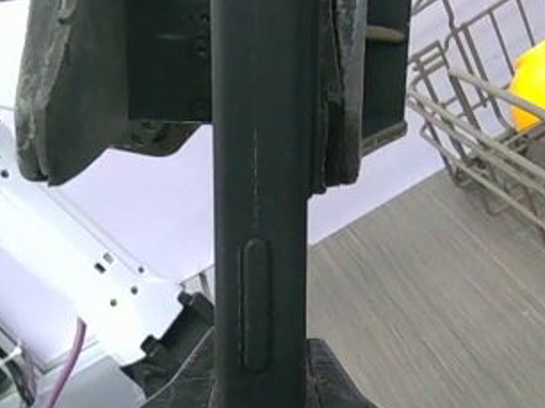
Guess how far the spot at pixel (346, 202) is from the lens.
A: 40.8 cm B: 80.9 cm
B: 80.9 cm

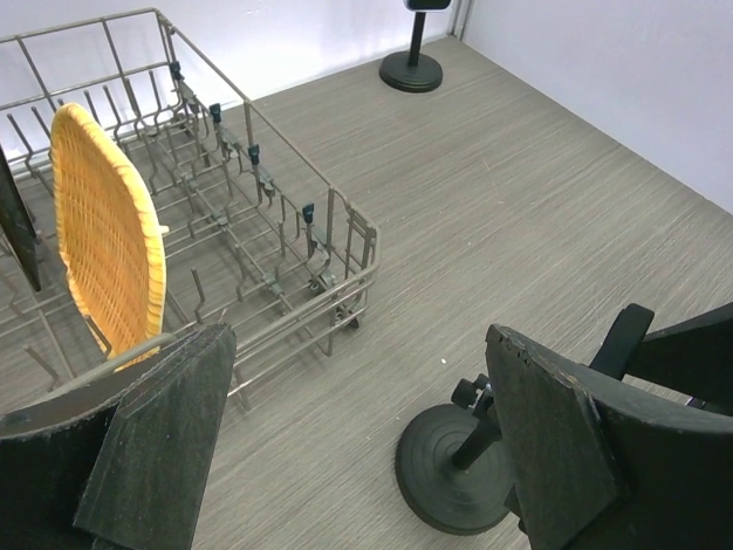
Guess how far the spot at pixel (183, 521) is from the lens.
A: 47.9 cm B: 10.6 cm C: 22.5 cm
B: 10.6 cm

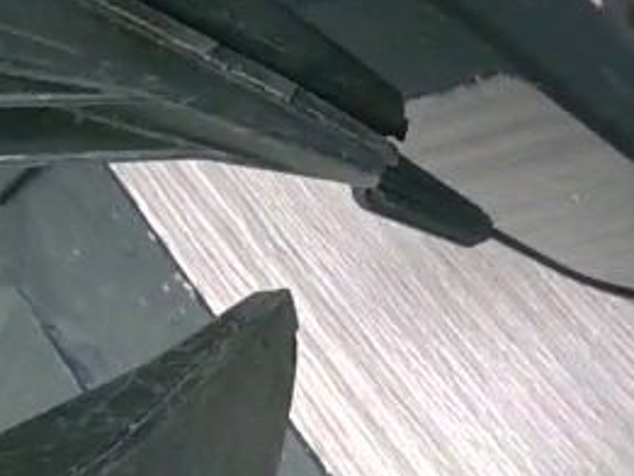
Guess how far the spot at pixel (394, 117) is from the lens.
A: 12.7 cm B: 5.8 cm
A: 12.7 cm

